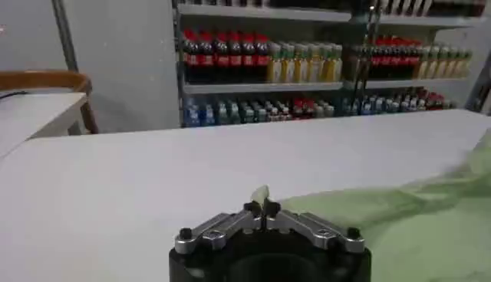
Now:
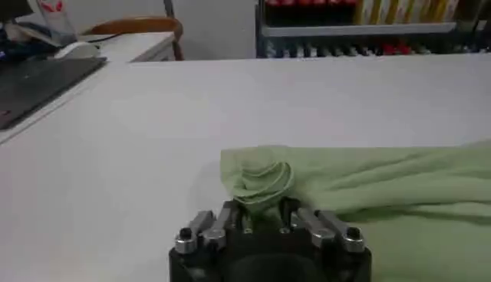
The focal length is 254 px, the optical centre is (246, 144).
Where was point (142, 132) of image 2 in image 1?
[74, 257]
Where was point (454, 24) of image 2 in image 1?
[341, 83]
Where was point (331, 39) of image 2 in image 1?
[248, 94]
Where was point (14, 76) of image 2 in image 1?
out of view
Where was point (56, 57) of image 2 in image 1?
out of view
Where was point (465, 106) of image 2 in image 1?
[395, 170]
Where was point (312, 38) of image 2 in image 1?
[231, 94]
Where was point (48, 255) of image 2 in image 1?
out of view
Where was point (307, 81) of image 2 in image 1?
[256, 153]
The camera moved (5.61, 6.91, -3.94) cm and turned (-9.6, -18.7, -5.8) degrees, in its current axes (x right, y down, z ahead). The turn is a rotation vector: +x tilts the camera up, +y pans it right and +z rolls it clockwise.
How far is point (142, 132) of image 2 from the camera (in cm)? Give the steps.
In image 1: (74, 257)
Lens distortion: small
Without the rotation = (74, 257) rotated by (9.6, 18.7, 5.8) degrees = (175, 186)
Disparity in y = 186 - 132 = 54 px
Pixels from centre = 186 - 144 = 42 px
Depth = (focal length * move down - pixels from centre * move ahead) / disparity = (254 * 6.91 - 42 * (-3.94)) / 54 = (1755.14 - (-165.48)) / 54 = 1920.62 / 54 = 35.6 cm
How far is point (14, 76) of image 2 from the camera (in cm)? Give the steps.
In image 1: out of view, so can't triangulate
Estimated depth ≈ 55.4 cm
